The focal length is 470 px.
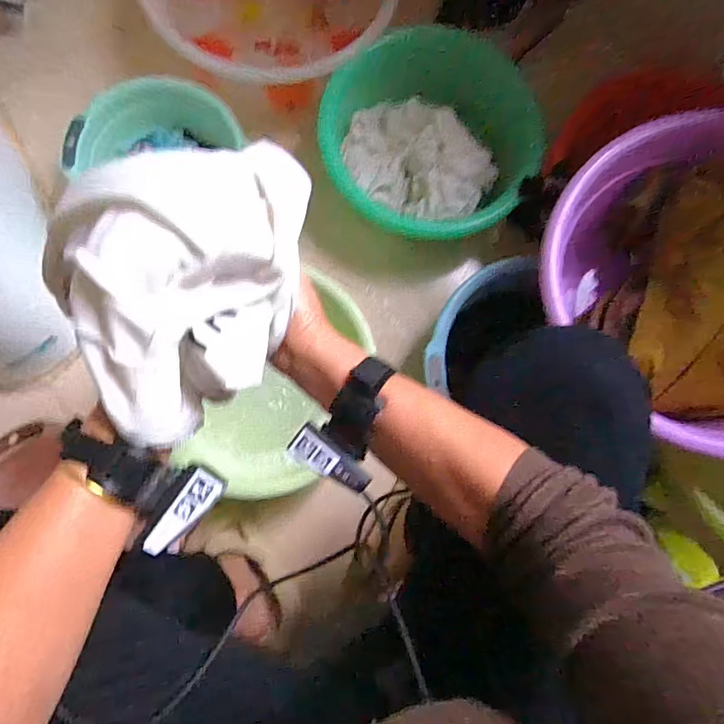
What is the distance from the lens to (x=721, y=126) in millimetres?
498

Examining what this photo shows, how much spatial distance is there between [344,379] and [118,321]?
157 mm

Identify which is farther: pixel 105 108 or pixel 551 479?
pixel 105 108

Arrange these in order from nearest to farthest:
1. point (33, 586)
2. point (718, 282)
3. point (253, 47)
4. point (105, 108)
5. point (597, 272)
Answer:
1. point (33, 586)
2. point (718, 282)
3. point (597, 272)
4. point (105, 108)
5. point (253, 47)

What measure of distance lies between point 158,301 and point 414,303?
21.44 inches

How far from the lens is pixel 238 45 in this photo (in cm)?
78.5

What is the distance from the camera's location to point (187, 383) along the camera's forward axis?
337 mm

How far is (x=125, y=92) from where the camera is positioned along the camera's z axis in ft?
2.304

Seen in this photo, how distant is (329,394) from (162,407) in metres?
0.122

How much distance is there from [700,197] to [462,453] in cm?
44.9

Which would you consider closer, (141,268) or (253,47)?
(141,268)

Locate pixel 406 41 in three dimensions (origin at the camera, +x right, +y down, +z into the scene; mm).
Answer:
(67, -484, 710)

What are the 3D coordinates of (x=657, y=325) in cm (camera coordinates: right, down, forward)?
(35.0, -4.3, 55.7)

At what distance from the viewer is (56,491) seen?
0.299 metres

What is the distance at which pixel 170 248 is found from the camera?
0.288 metres

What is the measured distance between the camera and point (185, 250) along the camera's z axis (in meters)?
0.290

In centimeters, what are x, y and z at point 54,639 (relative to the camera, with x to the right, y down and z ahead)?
(-18.1, 16.4, 27.7)

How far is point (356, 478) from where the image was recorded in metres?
0.360

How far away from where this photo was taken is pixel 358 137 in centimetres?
75.2

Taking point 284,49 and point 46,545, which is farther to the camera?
point 284,49

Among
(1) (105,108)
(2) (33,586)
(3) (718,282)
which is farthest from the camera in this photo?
(1) (105,108)

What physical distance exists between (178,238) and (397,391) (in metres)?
0.181

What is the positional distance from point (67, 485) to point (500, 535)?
0.280 meters
